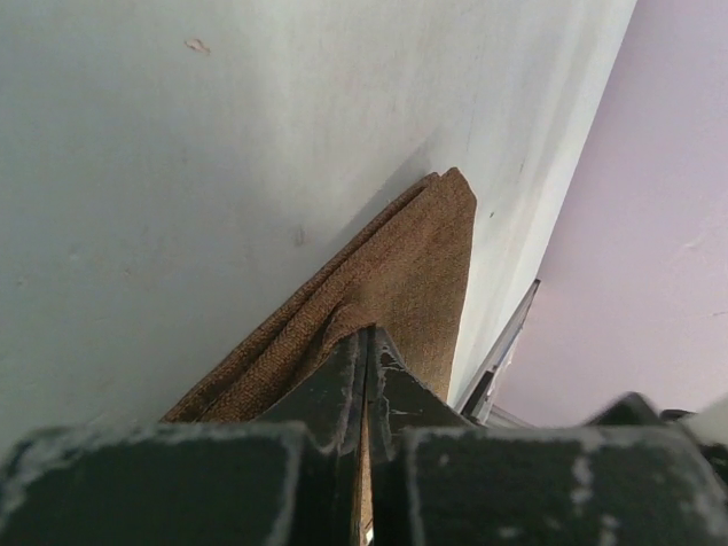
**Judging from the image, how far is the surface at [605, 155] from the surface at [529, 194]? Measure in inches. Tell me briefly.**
Taking depth into account, the surface at [605, 155] and the surface at [529, 194] are 12.6 in apart.

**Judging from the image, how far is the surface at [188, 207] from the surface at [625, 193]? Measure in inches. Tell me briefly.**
Taking depth into account, the surface at [188, 207] and the surface at [625, 193] are 26.5 in apart.

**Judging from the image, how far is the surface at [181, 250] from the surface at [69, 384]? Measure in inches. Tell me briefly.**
Taking depth into account, the surface at [181, 250] and the surface at [69, 384] are 1.1 in apart.

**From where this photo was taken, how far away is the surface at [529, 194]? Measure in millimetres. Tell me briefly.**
Along the camera's viewing axis, the surface at [529, 194] is 381 mm out.

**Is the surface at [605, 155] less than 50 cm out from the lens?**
No.

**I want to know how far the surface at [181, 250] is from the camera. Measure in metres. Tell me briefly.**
From where the picture was taken, the surface at [181, 250] is about 0.087 m away.

